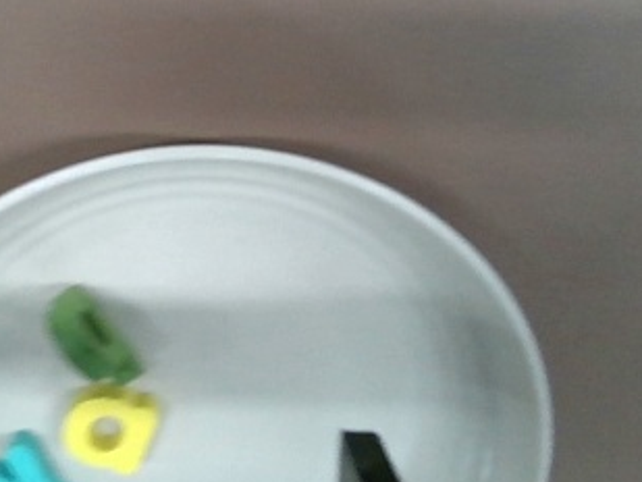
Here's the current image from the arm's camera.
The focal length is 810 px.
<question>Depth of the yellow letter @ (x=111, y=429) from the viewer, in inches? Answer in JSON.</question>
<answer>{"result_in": 9.4}</answer>
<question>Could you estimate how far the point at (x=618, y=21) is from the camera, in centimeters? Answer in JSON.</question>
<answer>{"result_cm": 22.5}</answer>
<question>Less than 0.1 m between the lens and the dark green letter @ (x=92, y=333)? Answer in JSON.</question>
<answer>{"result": false}</answer>
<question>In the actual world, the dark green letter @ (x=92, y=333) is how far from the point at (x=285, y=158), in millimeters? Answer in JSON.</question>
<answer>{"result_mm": 75}</answer>
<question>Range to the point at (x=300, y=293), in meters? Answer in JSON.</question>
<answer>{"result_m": 0.231}</answer>
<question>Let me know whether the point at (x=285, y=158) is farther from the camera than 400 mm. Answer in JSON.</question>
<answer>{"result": false}</answer>
